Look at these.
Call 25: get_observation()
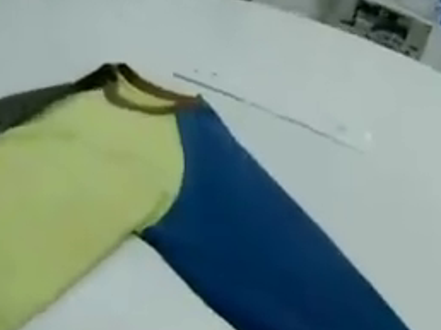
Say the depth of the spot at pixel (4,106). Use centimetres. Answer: approximately 38.4 centimetres
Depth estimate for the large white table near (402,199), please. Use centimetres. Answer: approximately 36.6 centimetres
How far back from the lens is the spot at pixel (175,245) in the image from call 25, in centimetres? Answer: approximately 27.6 centimetres
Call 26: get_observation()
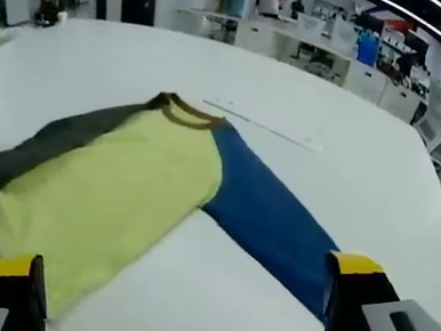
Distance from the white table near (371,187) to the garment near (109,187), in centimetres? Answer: approximately 48.0 centimetres
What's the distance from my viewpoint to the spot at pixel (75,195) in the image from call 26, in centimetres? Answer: approximately 27.8 centimetres
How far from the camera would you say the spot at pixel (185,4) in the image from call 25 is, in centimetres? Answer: approximately 89.7 centimetres
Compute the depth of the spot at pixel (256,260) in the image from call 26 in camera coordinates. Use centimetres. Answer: approximately 27.5 centimetres
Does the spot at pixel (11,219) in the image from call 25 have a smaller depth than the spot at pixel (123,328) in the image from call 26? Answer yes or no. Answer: no
